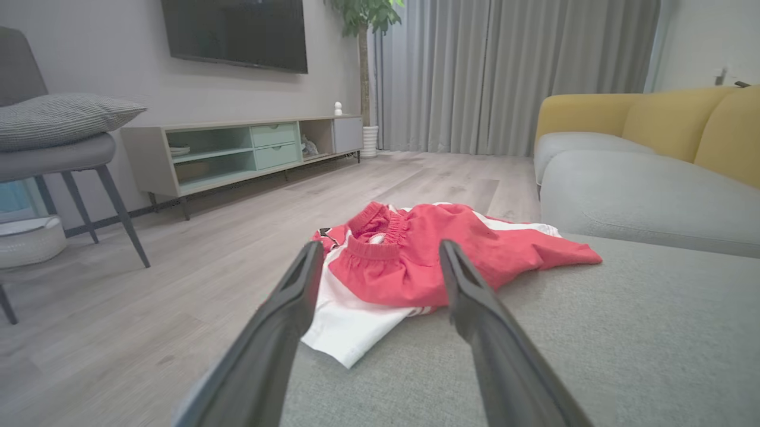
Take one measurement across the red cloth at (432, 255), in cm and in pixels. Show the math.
Real size ~ 31.3 cm
Edges: (341, 253), (601, 260)
Size in the image = sqrt((601 - 341)**2 + (260 - 253)**2) = 260 px
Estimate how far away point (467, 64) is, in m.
3.413
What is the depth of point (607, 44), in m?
2.831
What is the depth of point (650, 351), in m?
0.222
